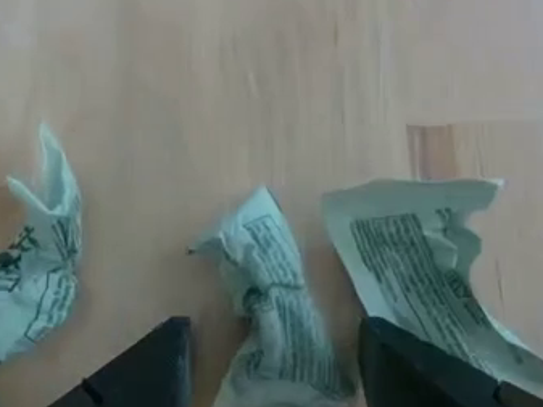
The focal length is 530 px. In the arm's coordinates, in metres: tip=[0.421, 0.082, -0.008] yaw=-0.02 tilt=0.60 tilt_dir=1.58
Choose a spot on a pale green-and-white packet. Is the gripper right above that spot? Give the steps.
Pale green-and-white packet: pixel (289, 382)
Spot straight below the gripper: (289, 346)
Error right in the picture ~ 0.000 m
Error up in the picture ~ -0.007 m
Picture right, in the arm's axes = (cos(yaw), sin(yaw)) = (cos(-0.02), sin(-0.02)) = (1.000, -0.020)
Picture up, in the arm's axes = (-sin(yaw), cos(yaw)) = (0.020, 1.000)
Move = error right * picture right + error up * picture up = 0.000 * (1.000, -0.020) + (-0.007) * (0.020, 1.000) = (0.000, -0.007) m
Target = tip + move = (0.421, 0.082) + (0.000, -0.007) = (0.421, 0.075) m
Distance to move = sqrt(0.000**2 + (-0.007)**2) = 0.007 m
Lined up (within 0.02 m)? 0.007 < 0.02, so yes
